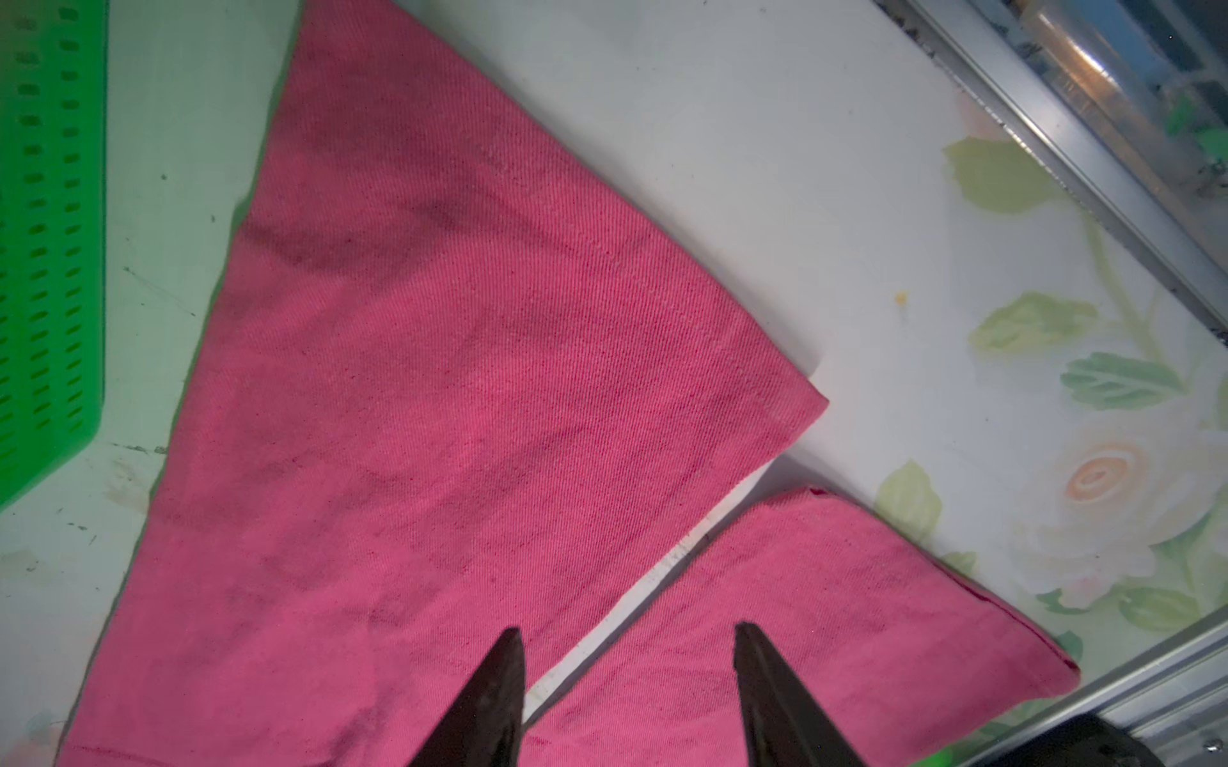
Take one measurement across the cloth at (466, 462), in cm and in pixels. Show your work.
Real span ≈ 22.6 cm
Opposite edges: (193, 373), (684, 533)
Span in the image = √((684 - 193)² + (533 - 373)²) = 516 px
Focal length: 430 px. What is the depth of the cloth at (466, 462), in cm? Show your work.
Depth = focal length · real span / span in the image = 430 · 22.6 / 516 = 18.8 cm
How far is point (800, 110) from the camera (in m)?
0.14
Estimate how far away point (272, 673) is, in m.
0.26
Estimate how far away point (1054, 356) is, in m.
0.17
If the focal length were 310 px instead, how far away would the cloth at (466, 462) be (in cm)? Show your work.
Depth = focal length · real span / span in the image = 310 · 22.6 / 516 = 13.6 cm
